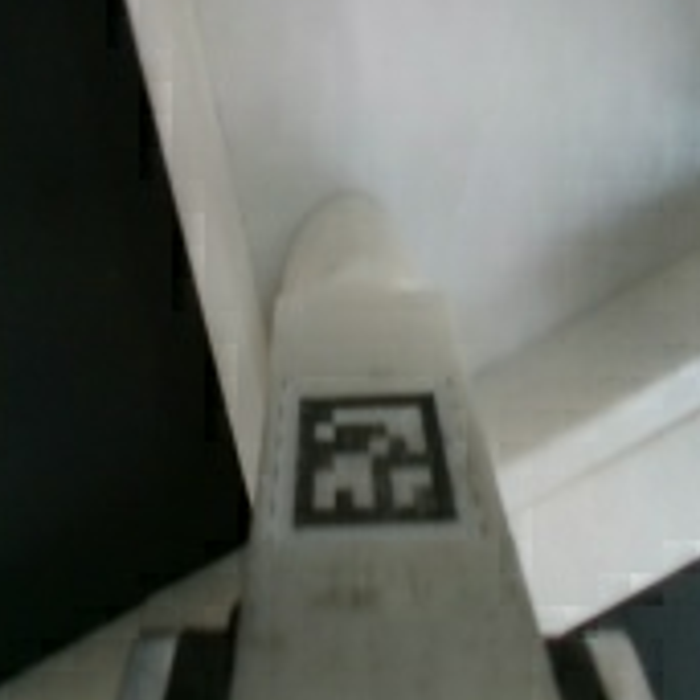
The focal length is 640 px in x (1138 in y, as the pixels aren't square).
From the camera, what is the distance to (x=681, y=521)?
143mm

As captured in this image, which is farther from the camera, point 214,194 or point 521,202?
point 521,202

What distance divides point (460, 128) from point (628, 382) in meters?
0.05

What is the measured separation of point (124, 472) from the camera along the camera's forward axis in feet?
0.53

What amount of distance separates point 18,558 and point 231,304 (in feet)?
0.26

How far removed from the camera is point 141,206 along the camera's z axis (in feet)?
0.48

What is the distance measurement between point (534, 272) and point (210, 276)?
78 millimetres

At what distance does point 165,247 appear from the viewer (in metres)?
0.15

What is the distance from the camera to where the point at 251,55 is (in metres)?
0.14

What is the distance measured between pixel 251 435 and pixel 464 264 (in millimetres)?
57

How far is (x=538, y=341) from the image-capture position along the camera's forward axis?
15.9 cm

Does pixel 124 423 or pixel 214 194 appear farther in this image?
pixel 124 423

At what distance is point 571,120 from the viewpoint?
0.485ft

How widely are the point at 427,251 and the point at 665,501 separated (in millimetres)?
60

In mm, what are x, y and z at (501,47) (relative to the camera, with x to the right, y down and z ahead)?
(33, -38, 143)

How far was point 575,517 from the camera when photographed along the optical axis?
14.0 cm

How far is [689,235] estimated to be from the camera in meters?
0.16

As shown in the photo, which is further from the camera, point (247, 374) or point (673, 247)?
point (673, 247)

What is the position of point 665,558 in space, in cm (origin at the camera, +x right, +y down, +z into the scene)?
(7.0, 2.6, 14.5)

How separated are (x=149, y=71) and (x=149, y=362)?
52 millimetres

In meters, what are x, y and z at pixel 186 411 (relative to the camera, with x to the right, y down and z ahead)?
(-0.040, 0.008, 0.158)
